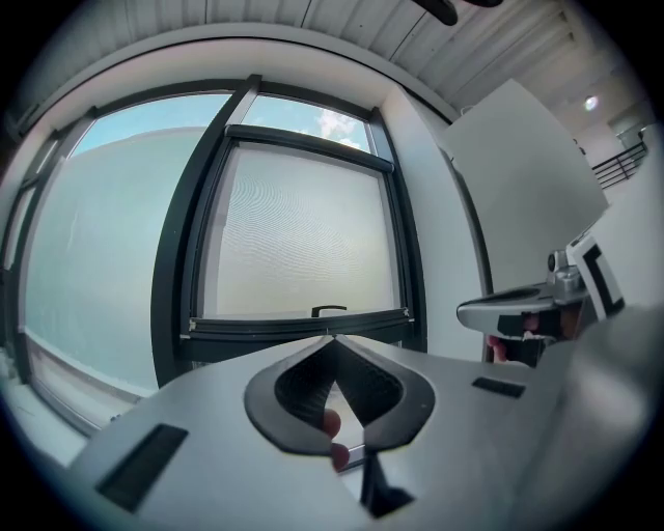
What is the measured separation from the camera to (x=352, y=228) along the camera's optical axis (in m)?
0.688

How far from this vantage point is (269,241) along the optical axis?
0.544 meters

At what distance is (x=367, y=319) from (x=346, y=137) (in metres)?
1.057

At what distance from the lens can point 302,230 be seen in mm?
600

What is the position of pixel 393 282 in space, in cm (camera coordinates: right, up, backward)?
(28.1, -9.0, -69.5)

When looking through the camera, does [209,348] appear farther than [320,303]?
No

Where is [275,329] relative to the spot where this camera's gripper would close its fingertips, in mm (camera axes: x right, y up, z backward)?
(-183, -149, -332)

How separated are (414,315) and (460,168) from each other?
62.7 cm

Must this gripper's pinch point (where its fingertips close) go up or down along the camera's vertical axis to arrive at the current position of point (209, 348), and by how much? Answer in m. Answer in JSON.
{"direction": "down", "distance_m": 0.194}

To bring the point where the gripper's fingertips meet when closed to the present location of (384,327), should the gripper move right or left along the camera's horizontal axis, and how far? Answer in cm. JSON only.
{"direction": "right", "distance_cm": 19.3}

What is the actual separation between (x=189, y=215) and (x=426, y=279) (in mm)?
911

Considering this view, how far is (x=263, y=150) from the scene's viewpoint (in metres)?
0.596

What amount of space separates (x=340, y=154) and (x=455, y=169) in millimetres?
508

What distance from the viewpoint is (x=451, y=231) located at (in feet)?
1.681

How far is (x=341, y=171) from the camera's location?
0.748 meters

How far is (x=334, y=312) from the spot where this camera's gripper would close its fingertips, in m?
0.457

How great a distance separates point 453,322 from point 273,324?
2.084 feet

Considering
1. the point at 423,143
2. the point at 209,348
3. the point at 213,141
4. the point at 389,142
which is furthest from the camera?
the point at 389,142

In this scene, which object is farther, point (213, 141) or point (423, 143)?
point (423, 143)

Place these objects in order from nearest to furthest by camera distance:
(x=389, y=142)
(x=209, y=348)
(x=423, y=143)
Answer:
1. (x=209, y=348)
2. (x=423, y=143)
3. (x=389, y=142)

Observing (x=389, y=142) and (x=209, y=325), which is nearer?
(x=209, y=325)

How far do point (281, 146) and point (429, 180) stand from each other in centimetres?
68.0

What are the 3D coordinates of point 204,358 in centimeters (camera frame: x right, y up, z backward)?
(-37.1, -27.7, -33.9)

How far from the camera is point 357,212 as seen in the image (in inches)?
28.45

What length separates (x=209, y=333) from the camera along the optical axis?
1.166 ft

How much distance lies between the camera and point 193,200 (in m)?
0.378

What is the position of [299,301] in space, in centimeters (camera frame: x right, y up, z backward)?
(-11.8, -13.5, -53.8)
